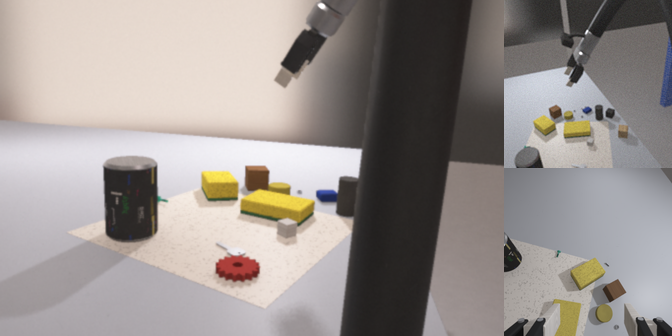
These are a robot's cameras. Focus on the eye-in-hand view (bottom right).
(1) What is the bolt at (558, 252)'s position relative to the fingertips, in the tool frame (centimeters)?
Solution: 12.0 cm left, 5.8 cm up, 27.6 cm forward
(2) The sponge at (568, 317) is the target. How far do I shift sideways and vertically to align (centimeters)?
Solution: 6.5 cm left, 9.9 cm down
(3) How far is the cube at (614, 290) displaced sideways from the gripper fingers (centimeters)?
Solution: 5.4 cm right
